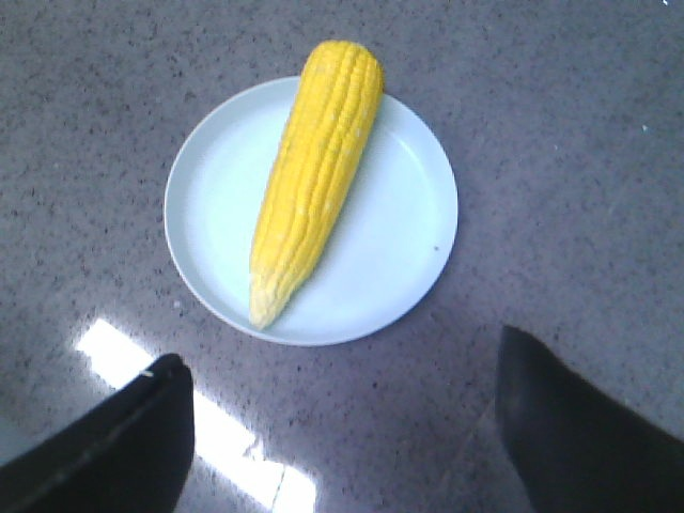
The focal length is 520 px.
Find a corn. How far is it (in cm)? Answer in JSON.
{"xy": [338, 96], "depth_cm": 30.8}
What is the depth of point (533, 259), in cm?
34.5
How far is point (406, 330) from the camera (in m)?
0.330
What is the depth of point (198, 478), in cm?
30.5
